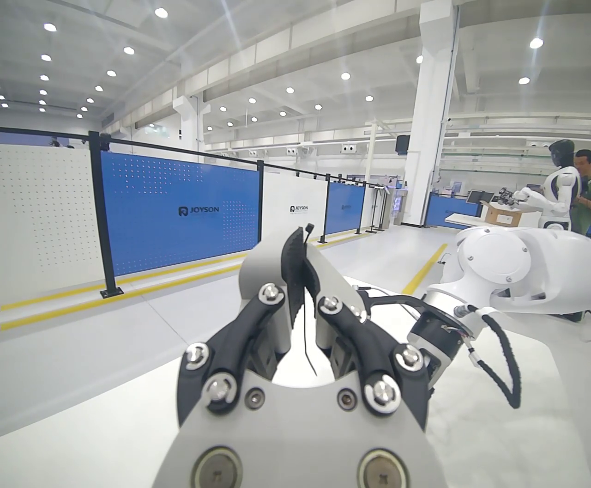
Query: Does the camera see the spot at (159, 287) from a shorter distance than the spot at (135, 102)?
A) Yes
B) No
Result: A
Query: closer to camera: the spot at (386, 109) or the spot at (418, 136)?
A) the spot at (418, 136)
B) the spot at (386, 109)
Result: A
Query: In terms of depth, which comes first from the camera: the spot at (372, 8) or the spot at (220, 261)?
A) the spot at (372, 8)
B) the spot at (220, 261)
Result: B
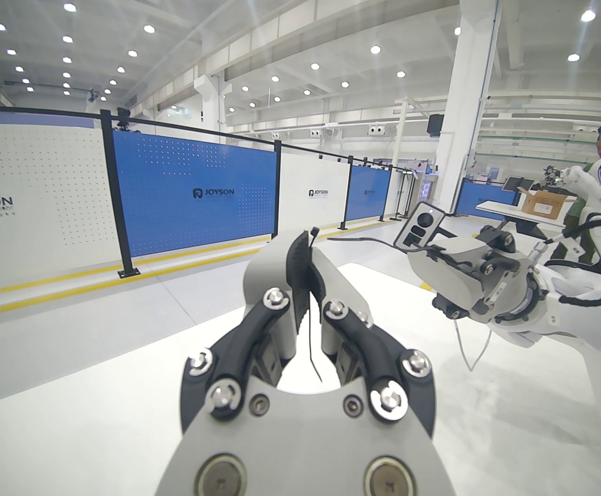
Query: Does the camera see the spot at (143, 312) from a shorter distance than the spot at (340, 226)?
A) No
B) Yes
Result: B
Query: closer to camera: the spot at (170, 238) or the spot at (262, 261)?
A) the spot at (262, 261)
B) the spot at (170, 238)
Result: A
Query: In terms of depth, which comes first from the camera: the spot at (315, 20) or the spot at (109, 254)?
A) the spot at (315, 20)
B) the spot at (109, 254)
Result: B
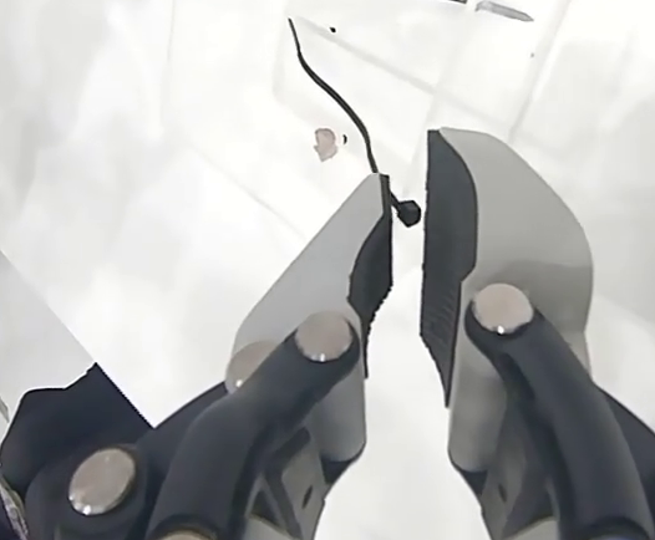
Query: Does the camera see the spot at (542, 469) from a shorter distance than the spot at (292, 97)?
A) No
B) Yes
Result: B
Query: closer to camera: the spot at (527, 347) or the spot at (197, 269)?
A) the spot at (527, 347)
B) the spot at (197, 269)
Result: A
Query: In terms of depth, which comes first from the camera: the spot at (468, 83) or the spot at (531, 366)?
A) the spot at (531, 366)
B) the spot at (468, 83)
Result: A
